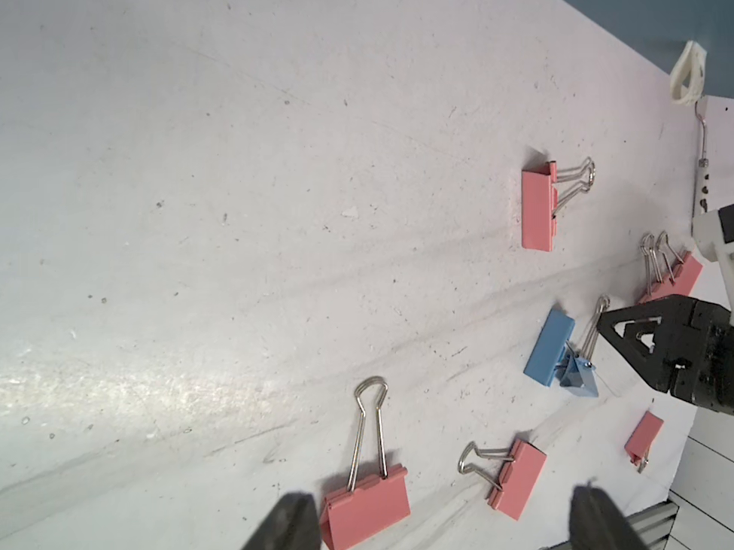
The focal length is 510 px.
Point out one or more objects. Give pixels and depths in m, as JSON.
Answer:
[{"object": "pink clip", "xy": [365, 508], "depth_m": 0.294}]

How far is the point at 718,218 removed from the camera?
332 mm

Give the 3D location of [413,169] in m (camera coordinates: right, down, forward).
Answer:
(0.026, -0.052, 0.259)

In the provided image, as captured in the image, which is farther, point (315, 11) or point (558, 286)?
point (558, 286)

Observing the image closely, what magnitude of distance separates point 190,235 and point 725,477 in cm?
82.8

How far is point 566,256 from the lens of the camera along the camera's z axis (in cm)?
37.2

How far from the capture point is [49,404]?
0.20m

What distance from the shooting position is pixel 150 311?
207mm

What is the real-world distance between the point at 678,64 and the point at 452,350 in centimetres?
19.7

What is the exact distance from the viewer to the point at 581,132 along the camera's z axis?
337 mm

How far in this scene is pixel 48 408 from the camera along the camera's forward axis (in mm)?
199

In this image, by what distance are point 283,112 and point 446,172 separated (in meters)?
0.10

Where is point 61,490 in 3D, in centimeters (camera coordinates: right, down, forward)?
(-11.0, 7.3, 21.0)

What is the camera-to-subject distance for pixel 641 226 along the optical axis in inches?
17.01

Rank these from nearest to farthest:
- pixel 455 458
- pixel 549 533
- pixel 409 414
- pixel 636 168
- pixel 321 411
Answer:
1. pixel 321 411
2. pixel 409 414
3. pixel 455 458
4. pixel 636 168
5. pixel 549 533

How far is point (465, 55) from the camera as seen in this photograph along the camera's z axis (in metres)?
0.26

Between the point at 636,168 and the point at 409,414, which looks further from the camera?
the point at 636,168

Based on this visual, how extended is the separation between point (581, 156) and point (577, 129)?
20 mm
